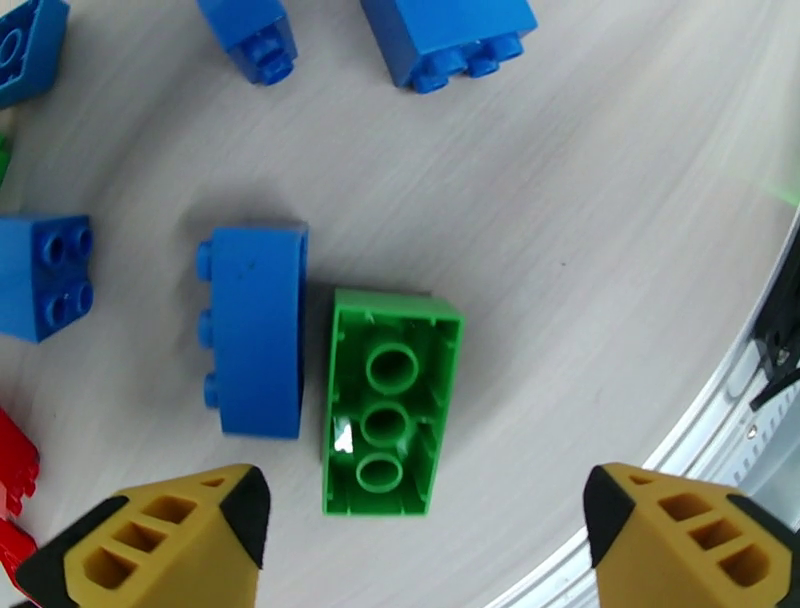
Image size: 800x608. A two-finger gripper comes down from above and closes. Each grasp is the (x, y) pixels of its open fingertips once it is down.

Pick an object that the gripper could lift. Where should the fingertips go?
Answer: [[194, 421], [337, 174]]

